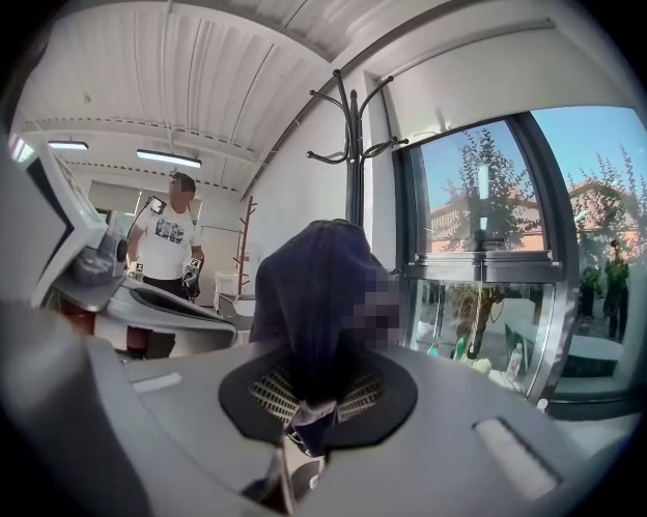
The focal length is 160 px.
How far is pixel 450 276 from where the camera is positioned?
0.584m

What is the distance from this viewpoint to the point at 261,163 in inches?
89.68

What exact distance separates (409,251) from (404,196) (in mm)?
305

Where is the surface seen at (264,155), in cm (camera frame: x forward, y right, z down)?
(215.7, -93.9, -164.8)

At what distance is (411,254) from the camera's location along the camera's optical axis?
732 mm

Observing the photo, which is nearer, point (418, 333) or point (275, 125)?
point (418, 333)

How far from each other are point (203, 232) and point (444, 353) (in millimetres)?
4395

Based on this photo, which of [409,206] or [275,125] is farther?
[275,125]

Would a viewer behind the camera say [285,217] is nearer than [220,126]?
Yes

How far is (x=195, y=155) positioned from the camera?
2.173 metres

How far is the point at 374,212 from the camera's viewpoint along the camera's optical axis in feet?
2.105

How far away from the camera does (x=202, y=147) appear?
1.792m

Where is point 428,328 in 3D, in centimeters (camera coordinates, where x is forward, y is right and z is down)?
(74.3, 59.1, 39.7)

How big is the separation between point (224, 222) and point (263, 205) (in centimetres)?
219.6

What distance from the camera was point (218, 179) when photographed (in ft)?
10.201

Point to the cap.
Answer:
(318, 295)

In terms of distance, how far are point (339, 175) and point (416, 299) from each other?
33.67 inches

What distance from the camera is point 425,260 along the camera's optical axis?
68.2cm
